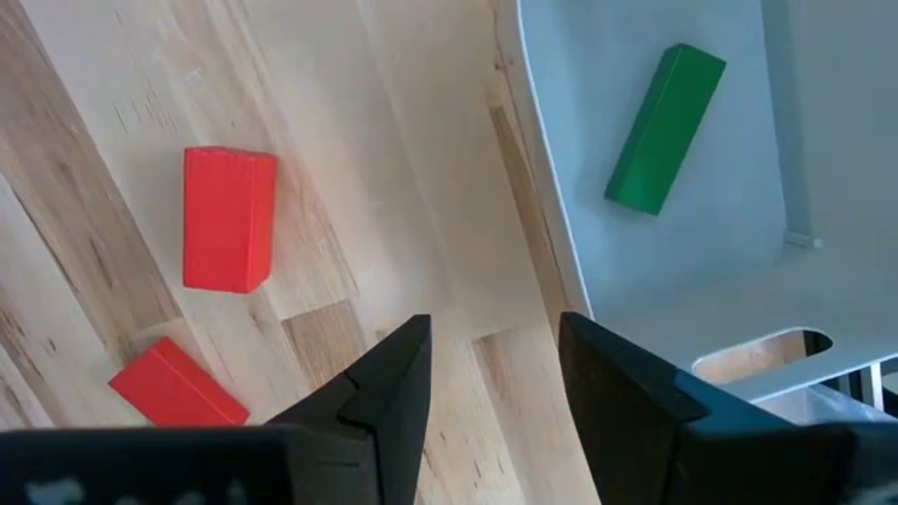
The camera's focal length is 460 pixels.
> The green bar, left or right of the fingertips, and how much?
That's 8.6 cm to the right.
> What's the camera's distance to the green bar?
It's about 21.2 cm away.
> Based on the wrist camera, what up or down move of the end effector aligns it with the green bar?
Go 3.5 cm up.
